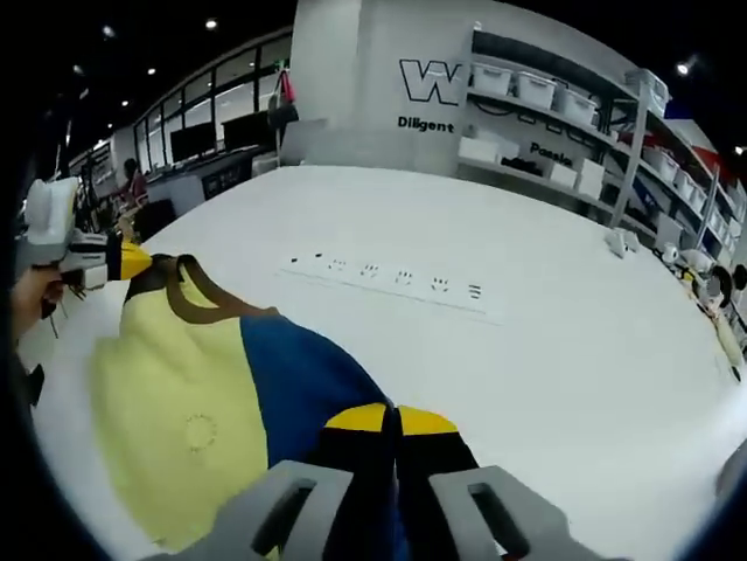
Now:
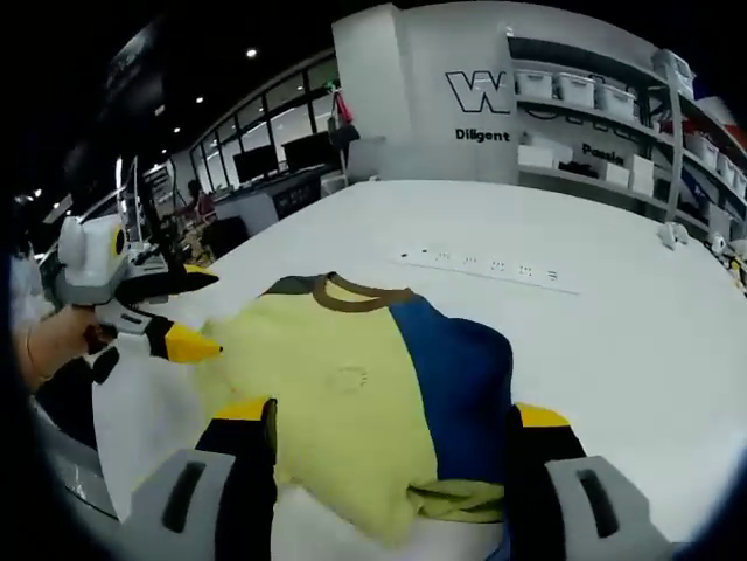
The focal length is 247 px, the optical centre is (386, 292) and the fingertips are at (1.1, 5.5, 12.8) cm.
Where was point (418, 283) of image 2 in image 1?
[297, 299]
